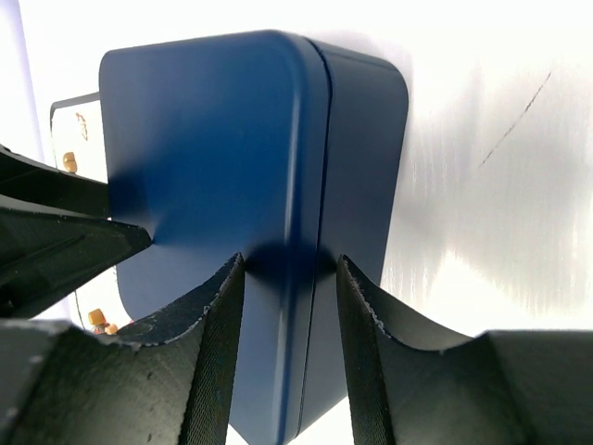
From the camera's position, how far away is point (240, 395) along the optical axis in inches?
6.69

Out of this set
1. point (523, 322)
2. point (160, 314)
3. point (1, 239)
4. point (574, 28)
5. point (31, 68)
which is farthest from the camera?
point (31, 68)

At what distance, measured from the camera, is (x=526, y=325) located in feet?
0.448

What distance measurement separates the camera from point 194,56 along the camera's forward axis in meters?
0.151

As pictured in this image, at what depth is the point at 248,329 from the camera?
0.511ft

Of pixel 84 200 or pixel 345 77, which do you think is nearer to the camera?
pixel 345 77

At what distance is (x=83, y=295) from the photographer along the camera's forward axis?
57.7 centimetres

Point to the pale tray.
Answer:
(84, 143)

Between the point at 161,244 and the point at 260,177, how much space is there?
9.6 cm

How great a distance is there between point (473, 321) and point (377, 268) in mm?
47

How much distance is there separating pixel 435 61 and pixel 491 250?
0.079 meters

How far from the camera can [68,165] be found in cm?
49.6

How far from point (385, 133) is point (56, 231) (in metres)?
0.169

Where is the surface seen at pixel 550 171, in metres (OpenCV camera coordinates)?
(0.087, -0.017, 0.124)

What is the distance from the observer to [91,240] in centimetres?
19.5

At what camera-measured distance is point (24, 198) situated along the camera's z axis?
0.235m

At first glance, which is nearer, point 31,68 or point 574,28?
point 574,28

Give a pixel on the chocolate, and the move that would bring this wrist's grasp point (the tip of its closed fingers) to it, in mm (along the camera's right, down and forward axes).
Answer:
[69,163], offset (-311, -98, 346)

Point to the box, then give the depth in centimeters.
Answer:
(212,166), 15.3 centimeters

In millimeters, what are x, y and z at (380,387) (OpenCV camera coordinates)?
(16, 33, 72)
